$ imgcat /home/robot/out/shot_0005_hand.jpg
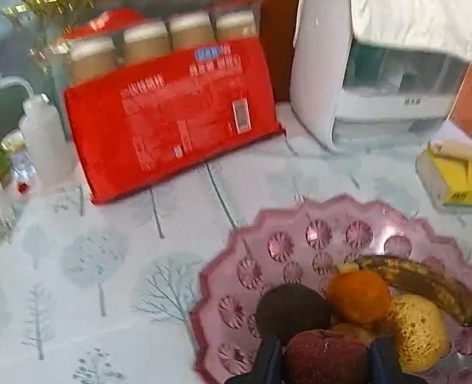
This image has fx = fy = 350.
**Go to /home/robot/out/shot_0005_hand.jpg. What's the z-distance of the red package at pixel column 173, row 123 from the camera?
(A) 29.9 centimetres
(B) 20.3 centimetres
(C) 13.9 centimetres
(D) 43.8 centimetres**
D

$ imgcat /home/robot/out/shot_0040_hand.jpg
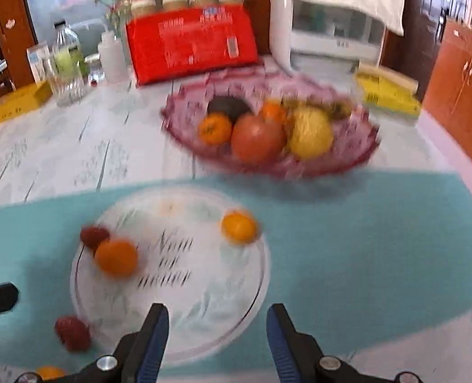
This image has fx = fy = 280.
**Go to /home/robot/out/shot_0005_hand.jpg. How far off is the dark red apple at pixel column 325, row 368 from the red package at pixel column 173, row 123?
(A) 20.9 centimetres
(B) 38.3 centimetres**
B

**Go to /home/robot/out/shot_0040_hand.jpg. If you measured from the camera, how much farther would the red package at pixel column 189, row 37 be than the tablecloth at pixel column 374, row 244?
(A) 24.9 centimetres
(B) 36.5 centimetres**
A

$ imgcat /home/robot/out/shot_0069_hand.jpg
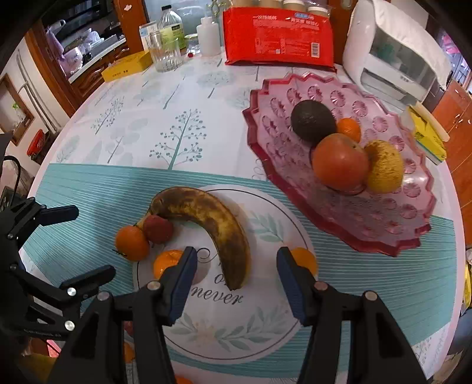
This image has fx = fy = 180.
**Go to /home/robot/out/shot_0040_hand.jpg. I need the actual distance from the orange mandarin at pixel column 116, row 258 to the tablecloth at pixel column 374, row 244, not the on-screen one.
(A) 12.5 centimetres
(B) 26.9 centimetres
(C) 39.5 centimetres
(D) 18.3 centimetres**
B

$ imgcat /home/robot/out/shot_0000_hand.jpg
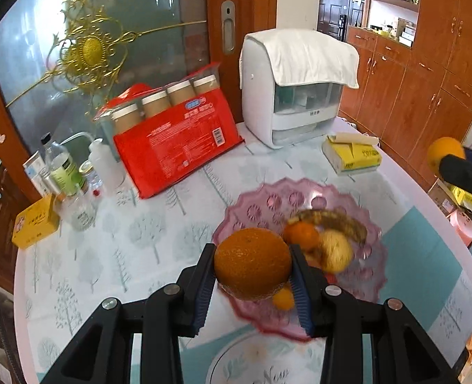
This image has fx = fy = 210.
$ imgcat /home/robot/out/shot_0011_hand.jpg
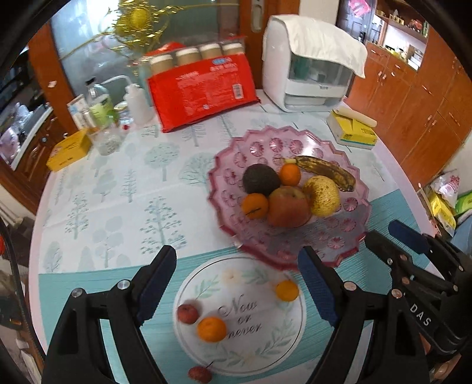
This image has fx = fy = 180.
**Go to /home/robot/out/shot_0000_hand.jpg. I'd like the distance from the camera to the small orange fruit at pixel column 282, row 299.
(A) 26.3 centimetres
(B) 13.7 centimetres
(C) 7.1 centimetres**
A

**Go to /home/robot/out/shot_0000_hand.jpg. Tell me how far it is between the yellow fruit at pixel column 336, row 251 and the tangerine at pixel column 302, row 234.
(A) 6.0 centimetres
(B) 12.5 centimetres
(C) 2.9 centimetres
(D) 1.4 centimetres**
A

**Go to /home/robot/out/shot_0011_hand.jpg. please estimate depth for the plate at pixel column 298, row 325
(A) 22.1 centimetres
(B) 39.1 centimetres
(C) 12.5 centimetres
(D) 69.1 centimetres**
A

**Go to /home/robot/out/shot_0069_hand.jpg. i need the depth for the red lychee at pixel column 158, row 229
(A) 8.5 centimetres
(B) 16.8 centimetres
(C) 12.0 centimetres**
B

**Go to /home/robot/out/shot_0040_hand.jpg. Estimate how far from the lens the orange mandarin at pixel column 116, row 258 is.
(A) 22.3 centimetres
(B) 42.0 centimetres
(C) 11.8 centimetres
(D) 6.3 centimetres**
A

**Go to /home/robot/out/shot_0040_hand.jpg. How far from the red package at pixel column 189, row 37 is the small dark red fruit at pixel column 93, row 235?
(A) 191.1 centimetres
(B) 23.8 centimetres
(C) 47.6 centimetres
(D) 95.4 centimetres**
C

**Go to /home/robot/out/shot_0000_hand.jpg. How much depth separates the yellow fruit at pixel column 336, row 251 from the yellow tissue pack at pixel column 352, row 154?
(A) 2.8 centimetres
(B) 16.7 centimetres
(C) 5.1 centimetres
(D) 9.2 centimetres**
B

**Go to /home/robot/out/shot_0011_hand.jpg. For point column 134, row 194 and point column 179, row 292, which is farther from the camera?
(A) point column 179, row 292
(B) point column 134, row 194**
B

